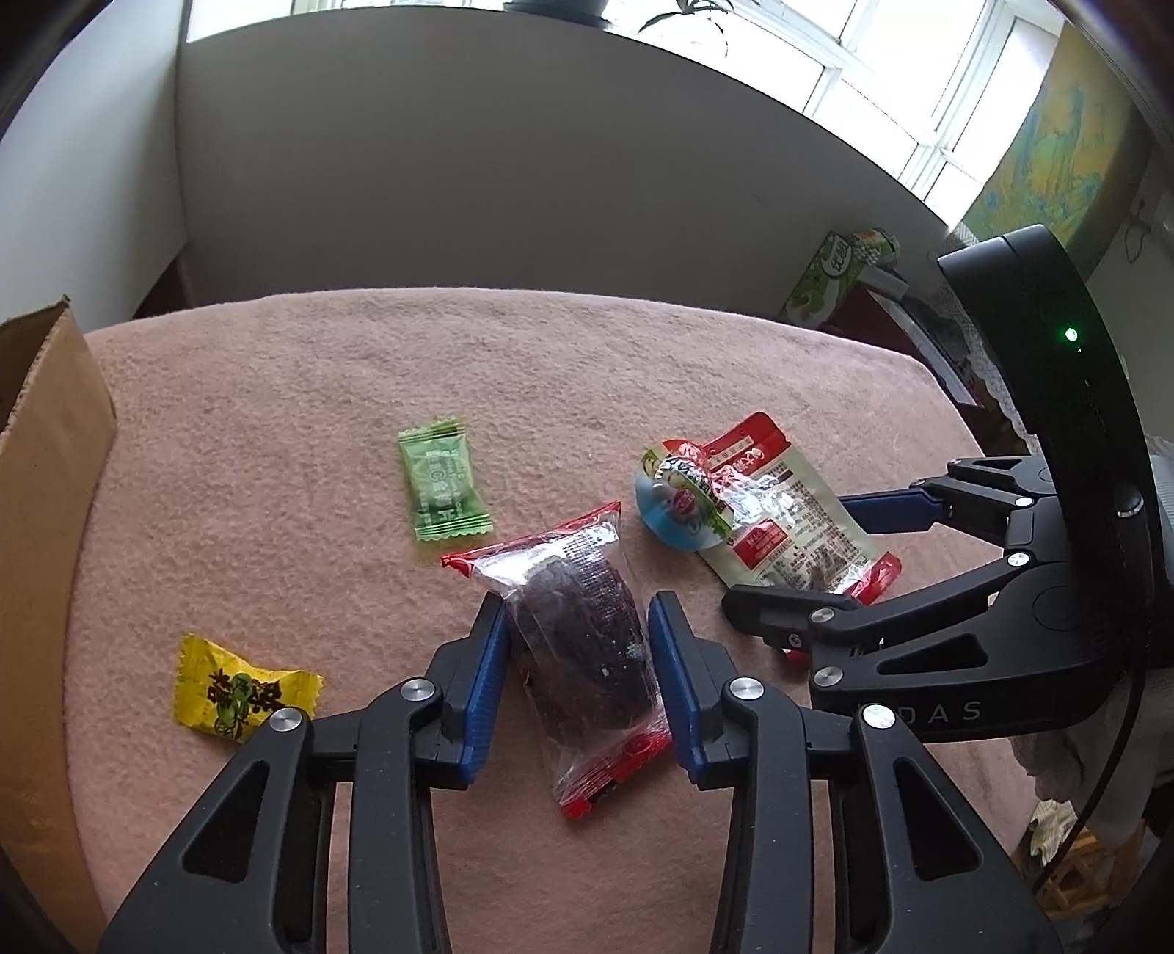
Question: For a time-of-flight sensor at the lens, would the yellow candy seen at (226, 697) or the green candy seen at (446, 498) return its echo earlier? Answer the yellow candy seen at (226, 697) or the green candy seen at (446, 498).
Answer: the yellow candy

Question: Coming at the green candy seen at (446, 498) from the side opposite the yellow candy seen at (226, 697): is that the left or right in the camera image?
Answer: right

Question: If the robot exchanged the positions of the green candy seen at (446, 498) and the yellow candy seen at (226, 697), would the green candy seen at (446, 498) appear on the left or right of the yellow candy seen at (226, 697)?
Answer: left

Question: Someone ordered these by distance from the lens, farthest first: the yellow candy seen at (226, 697), then the green candy seen at (446, 498). Is that wrong or correct?
Answer: wrong

Question: Looking from the bottom of the picture upward, is the green candy seen at (446, 498) seen earlier than the yellow candy seen at (226, 697)?
Answer: no

